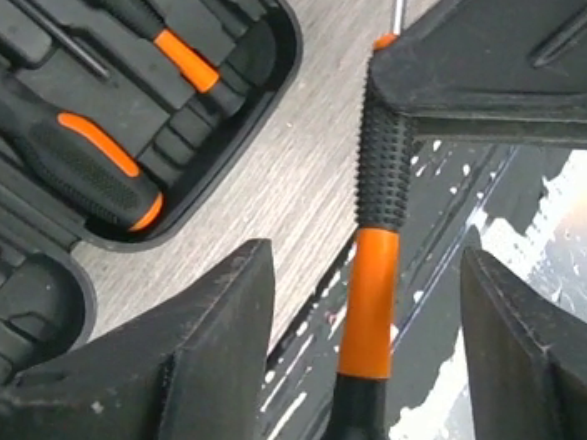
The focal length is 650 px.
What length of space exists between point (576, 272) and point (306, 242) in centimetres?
22.4

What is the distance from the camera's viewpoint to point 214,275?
12.1cm

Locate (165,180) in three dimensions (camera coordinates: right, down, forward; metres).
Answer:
(-0.059, -0.019, 0.315)

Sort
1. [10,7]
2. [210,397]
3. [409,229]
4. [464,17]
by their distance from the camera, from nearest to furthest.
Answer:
[210,397] < [464,17] < [10,7] < [409,229]

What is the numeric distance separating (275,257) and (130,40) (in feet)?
0.446

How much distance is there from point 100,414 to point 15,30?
24.8cm

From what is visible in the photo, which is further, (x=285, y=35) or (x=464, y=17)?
(x=285, y=35)

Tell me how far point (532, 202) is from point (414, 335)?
0.126 meters

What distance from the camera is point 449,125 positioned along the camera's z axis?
15.1 centimetres

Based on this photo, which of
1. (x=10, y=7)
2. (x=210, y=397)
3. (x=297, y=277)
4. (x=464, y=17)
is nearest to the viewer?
(x=210, y=397)

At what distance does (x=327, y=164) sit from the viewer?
366 millimetres

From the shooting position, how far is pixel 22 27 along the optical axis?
10.61 inches

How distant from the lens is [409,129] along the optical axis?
0.475 ft

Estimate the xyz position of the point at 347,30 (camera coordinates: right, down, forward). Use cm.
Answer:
(3.1, -10.6, 36.0)

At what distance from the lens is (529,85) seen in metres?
0.132

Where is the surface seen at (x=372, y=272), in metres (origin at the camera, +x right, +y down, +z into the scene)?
(0.017, 0.011, 0.142)

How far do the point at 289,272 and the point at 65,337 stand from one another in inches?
4.67

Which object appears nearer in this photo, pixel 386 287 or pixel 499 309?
pixel 499 309

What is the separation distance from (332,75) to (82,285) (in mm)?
170

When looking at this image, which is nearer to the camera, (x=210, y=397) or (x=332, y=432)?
(x=210, y=397)

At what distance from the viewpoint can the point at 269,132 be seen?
0.348 metres

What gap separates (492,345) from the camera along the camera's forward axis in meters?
0.104

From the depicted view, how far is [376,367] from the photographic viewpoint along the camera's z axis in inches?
5.47
